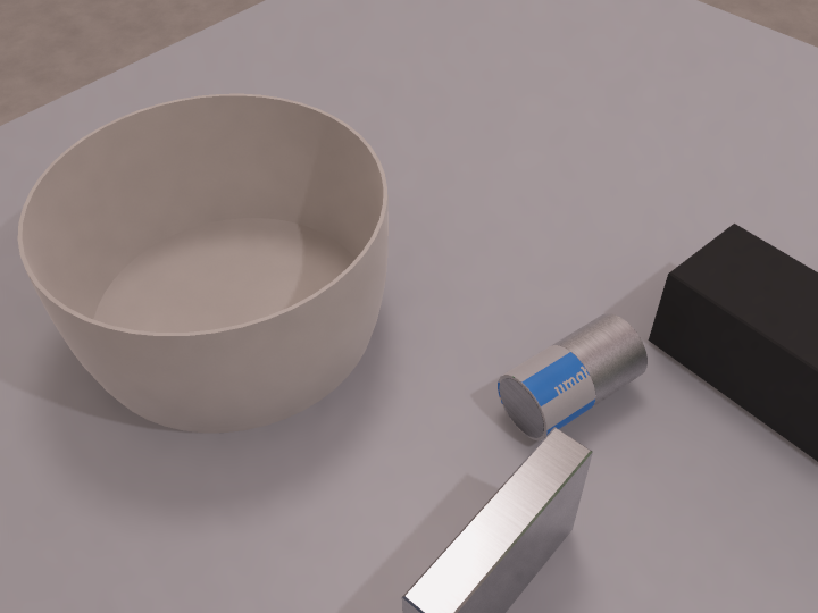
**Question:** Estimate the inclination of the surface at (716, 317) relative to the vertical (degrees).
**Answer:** 0°

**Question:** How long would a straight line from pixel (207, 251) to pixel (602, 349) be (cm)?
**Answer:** 21.8cm

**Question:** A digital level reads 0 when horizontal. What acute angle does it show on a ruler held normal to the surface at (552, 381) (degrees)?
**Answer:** 72°

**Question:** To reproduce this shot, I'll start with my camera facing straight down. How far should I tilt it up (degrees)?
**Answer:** 42°

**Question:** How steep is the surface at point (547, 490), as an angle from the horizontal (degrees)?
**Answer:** 1°

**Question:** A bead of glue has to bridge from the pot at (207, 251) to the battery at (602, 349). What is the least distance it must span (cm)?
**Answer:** 6.4cm

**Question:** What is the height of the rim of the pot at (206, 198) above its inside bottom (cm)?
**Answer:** 7.5cm

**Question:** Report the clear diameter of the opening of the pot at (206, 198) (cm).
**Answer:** 15.6cm

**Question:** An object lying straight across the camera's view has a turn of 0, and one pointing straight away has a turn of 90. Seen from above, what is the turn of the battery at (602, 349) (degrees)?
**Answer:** 36°

